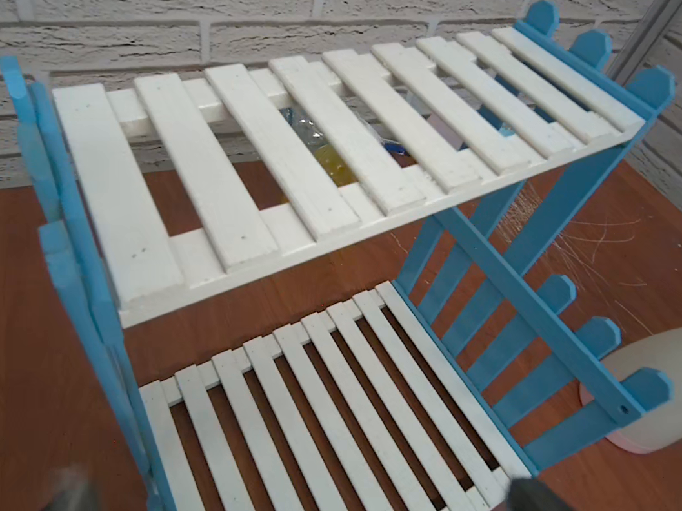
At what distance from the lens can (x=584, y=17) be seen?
2.308 ft

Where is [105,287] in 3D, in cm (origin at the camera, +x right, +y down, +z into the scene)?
(-6.4, 0.8, 11.2)

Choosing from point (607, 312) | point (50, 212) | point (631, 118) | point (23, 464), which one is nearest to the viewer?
point (50, 212)

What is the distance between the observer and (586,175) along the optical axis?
11.24 inches

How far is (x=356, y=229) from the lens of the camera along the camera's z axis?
156mm

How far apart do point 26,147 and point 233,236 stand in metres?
0.064

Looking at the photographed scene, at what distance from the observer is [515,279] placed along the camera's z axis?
0.348 metres

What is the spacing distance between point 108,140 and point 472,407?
14.91 inches

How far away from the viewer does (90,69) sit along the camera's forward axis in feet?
1.466

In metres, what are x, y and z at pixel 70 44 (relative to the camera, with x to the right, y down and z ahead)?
(-0.280, -0.203, 0.423)

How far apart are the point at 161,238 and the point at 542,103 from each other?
7.93 inches

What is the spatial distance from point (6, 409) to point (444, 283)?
39.5 centimetres

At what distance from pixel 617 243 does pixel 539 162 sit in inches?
21.41

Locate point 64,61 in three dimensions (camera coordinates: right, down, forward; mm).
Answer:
(-292, -191, 431)

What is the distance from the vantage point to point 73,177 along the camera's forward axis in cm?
13.3

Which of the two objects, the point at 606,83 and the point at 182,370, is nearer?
the point at 606,83

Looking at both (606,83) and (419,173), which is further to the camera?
(606,83)

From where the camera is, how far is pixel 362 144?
0.181m

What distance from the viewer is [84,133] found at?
148 millimetres

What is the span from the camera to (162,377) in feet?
1.251

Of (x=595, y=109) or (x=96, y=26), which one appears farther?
(x=96, y=26)

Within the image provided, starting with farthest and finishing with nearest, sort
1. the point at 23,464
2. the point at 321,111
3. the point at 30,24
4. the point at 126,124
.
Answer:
the point at 30,24
the point at 23,464
the point at 321,111
the point at 126,124

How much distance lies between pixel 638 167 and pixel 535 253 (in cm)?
65.5
